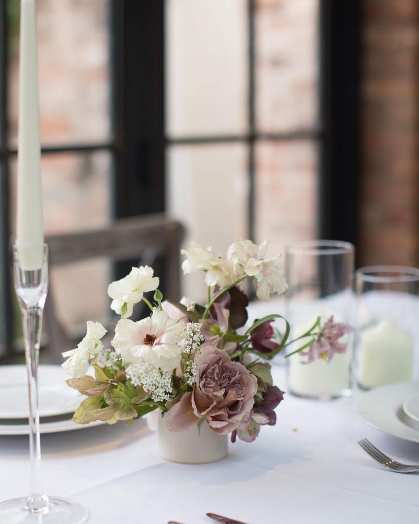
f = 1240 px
the glass cylinder vase at (323, 304) aperture needed: 9cm
the white ceramic vase at (192, 444) vs the white pillar candle at (320, 369) nearer camera: The white ceramic vase
the glass cylinder vase at (323, 304) real-world length: 21cm
